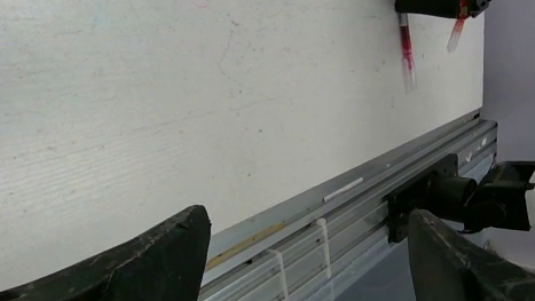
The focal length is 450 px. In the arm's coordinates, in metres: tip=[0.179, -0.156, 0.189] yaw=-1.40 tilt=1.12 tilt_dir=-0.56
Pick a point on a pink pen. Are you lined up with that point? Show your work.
Pink pen: pixel (408, 63)
Spot straight below the gripper: (62, 169)
Offset right in the picture ≈ 0.409 m
Offset up in the picture ≈ 0.083 m
Picture right, in the arm's axes = (cos(yaw), sin(yaw)) = (cos(-1.40), sin(-1.40)) = (0.170, -0.985)
Picture up, in the arm's axes = (-sin(yaw), cos(yaw)) = (0.985, 0.170)
Move = offset right * picture right + offset up * picture up = 0.409 * (0.170, -0.985) + 0.083 * (0.985, 0.170) = (0.151, -0.389) m
Goal = tip + move = (0.179, -0.156) + (0.151, -0.389) = (0.330, -0.545) m
Distance to move = sqrt(0.151^2 + (-0.389)^2) = 0.417 m
Lined up (within 0.02 m)? 0.417 >= 0.02, so no
